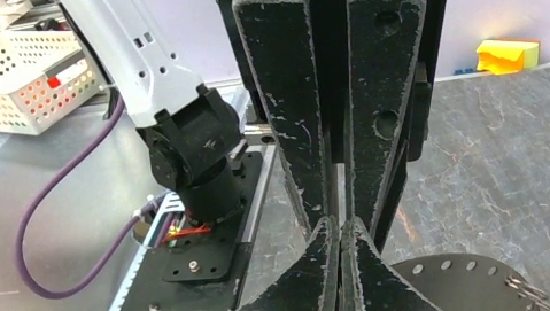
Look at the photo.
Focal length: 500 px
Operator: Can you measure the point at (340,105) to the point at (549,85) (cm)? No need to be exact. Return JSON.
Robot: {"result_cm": 56}
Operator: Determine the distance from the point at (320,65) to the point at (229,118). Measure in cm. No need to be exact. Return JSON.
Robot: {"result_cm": 35}
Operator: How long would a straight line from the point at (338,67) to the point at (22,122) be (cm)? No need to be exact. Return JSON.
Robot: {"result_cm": 79}
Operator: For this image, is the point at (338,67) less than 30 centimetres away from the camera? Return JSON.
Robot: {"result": true}
